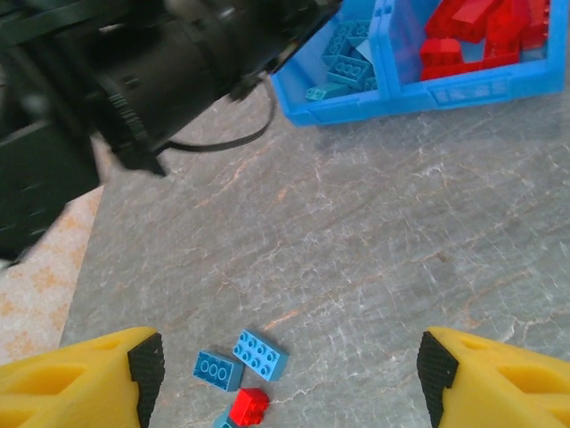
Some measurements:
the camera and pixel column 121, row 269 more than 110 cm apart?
nope
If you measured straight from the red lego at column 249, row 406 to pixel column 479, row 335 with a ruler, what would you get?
approximately 24.0 cm
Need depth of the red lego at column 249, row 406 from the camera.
approximately 36.8 cm
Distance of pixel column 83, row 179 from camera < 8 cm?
nope
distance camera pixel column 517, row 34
approximately 34.8 cm
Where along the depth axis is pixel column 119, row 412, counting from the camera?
approximately 7.1 cm
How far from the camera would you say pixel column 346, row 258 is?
approximately 40.3 cm
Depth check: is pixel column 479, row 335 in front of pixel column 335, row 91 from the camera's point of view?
yep
